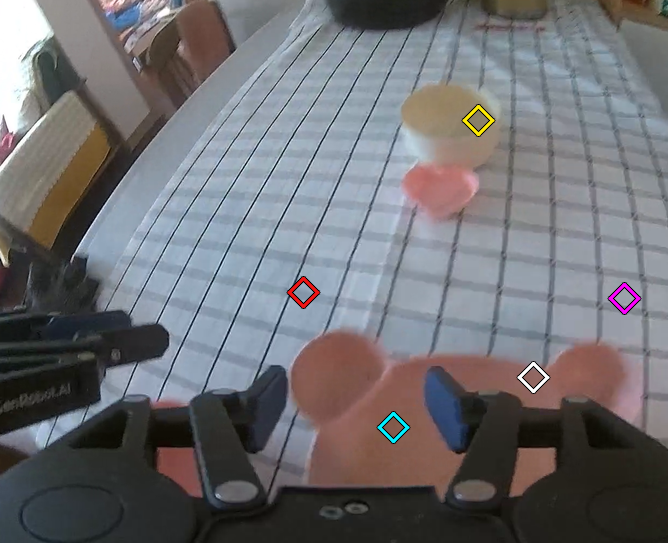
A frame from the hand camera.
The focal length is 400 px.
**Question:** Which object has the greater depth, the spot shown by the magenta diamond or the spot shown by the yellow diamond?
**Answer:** the spot shown by the yellow diamond

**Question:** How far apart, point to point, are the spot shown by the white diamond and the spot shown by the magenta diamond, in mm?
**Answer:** 151 millimeters

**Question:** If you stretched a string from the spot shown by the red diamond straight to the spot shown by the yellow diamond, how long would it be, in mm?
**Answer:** 274 millimeters

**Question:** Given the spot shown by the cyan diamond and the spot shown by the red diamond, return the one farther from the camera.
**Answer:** the spot shown by the red diamond

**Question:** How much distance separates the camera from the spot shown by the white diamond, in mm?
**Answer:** 232 millimeters

